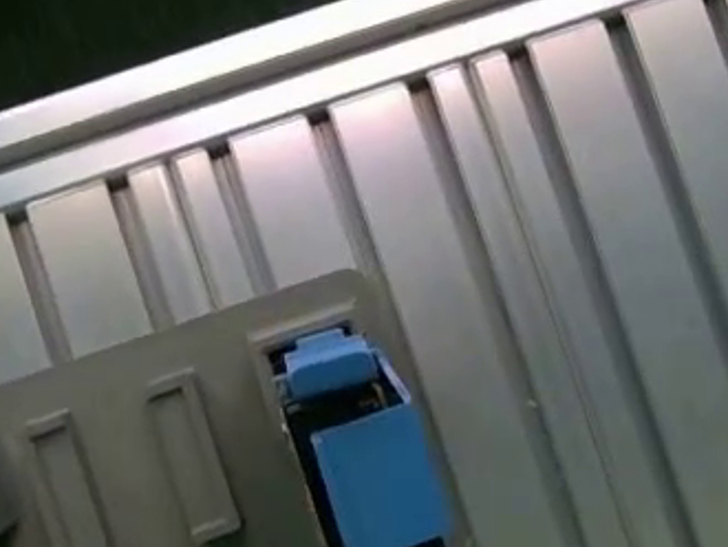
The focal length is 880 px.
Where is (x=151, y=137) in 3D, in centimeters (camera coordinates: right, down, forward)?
(-8.0, -5.1, 32.3)

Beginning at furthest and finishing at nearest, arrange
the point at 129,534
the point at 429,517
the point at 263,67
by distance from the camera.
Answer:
the point at 263,67 > the point at 129,534 > the point at 429,517

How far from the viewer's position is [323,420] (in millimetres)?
168

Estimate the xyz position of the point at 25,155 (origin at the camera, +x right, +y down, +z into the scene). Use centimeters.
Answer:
(-12.9, -4.5, 32.4)

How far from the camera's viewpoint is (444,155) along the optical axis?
33.4 centimetres

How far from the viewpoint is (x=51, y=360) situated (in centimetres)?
31.6

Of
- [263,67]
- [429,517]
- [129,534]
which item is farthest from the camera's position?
[263,67]

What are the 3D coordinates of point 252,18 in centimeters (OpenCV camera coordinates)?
(-14.9, -34.0, 115.8)

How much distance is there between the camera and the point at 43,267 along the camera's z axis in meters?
0.322

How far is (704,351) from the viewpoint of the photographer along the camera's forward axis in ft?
1.097

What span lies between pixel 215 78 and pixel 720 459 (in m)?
0.237

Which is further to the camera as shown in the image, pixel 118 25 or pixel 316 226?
pixel 118 25

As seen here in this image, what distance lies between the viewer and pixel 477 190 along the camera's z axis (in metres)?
0.331

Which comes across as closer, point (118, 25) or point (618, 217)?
point (618, 217)

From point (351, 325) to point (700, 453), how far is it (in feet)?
0.461

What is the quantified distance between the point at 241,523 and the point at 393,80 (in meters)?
0.172

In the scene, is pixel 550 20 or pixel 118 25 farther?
pixel 118 25

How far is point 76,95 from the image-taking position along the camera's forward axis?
1.054 feet

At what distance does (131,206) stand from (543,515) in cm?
19.3

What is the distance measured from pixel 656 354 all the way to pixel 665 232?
0.046m

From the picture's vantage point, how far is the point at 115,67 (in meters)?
1.140

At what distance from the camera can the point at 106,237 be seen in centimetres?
32.0

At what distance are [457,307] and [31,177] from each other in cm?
16.6
